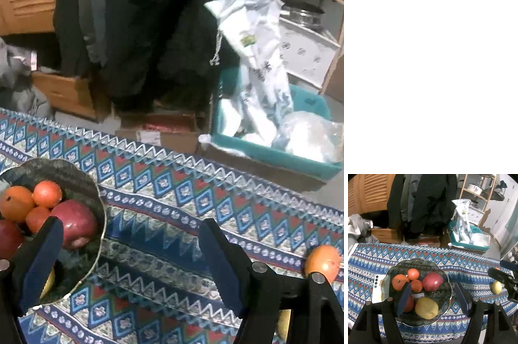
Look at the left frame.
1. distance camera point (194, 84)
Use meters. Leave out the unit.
0.57
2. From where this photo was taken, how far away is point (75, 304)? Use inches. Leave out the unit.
9
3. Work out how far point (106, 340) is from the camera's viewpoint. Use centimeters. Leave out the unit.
21
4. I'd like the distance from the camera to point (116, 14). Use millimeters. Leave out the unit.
371
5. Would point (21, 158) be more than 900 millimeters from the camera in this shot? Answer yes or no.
No
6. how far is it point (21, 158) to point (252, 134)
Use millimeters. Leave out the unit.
511
